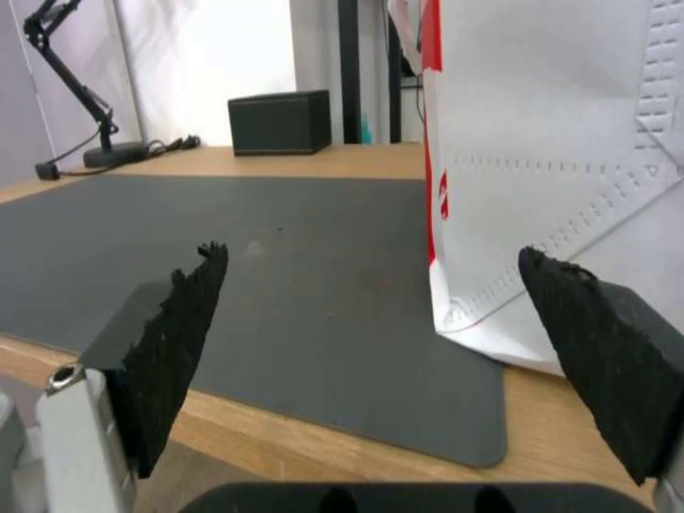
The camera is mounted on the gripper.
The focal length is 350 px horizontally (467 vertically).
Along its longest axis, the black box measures 22.9 centimeters.
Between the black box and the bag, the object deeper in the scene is the black box.
